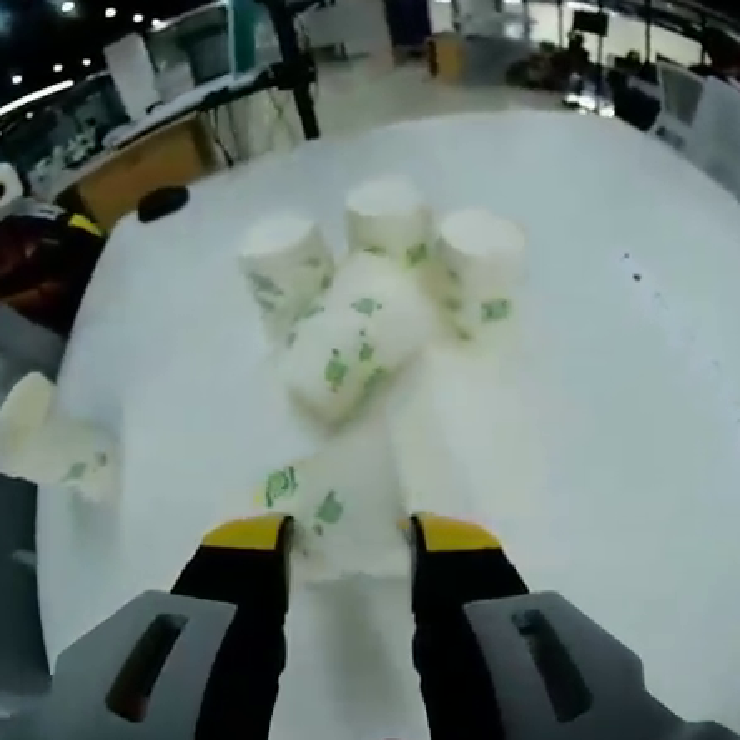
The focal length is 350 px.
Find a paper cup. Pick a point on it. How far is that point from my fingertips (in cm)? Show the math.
Where the fingertips would meet: at (376, 505), depth ~ 12.8 cm
Paper cup: at (286, 256), depth ~ 20.0 cm
Ahead = object depth - fingertip depth = 20.0 - 12.8 = 7.2 cm
Right of the fingertips ~ -4.6 cm
Down from the fingertips ~ -11.7 cm
Distance = sqrt(ahead**2 + right**2 + down**2) = sqrt(7.2**2 + (-4.6)**2 + (-11.7)**2) = 14.5 cm
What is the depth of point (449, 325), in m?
0.21
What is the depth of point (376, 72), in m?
4.00
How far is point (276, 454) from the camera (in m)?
0.21
